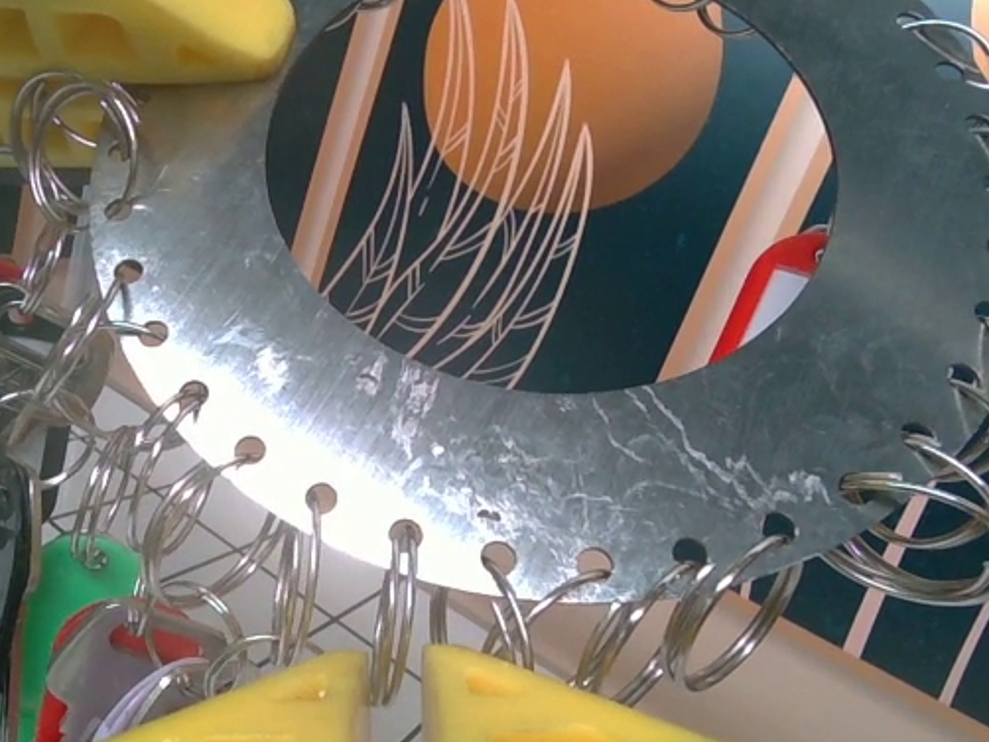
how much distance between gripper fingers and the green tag About 5.6 centimetres.
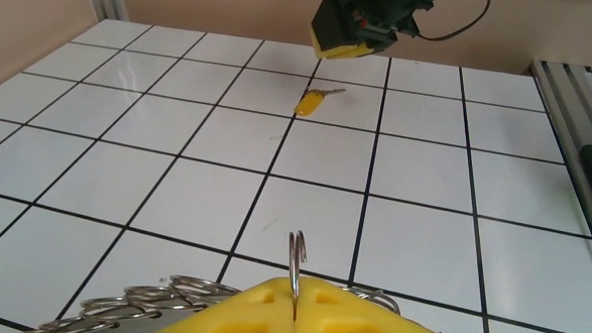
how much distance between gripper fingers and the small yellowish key About 42.5 centimetres.
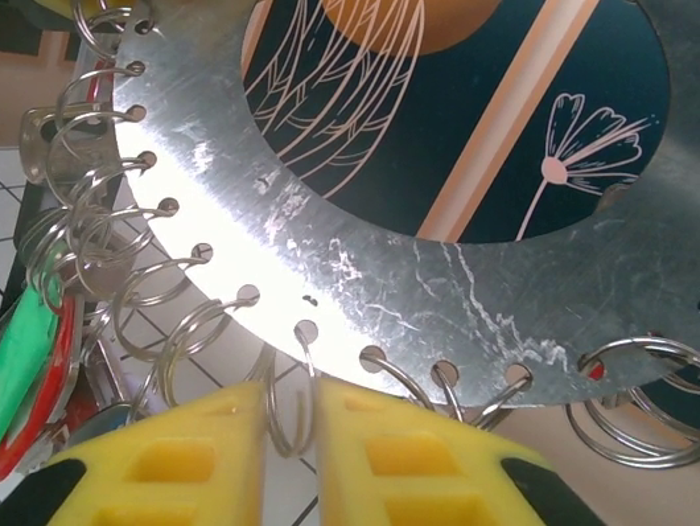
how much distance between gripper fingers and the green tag About 6.1 centimetres.
